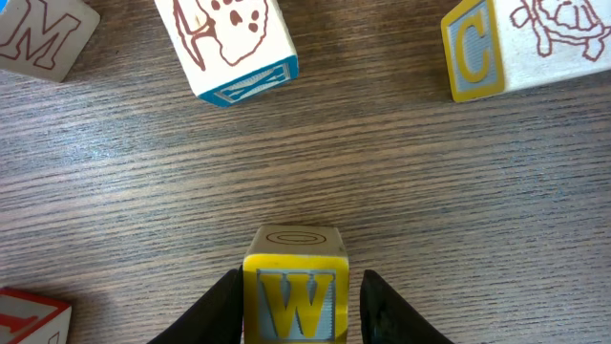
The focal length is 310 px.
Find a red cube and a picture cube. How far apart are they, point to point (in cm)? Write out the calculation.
Red cube: at (28, 320), depth ≈ 10.8 cm
Picture cube: at (229, 43), depth ≈ 8.4 cm
Difference in the image plane ≈ 11.6 cm
Depth difference = 10.8 - 8.4 = 2.4 cm
Total distance = √(difference in the image plane² + depth difference²) = √(11.6² + 2.4²) = 11.8 cm
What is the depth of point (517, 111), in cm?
11.4
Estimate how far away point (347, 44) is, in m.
0.11
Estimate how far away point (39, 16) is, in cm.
9.2
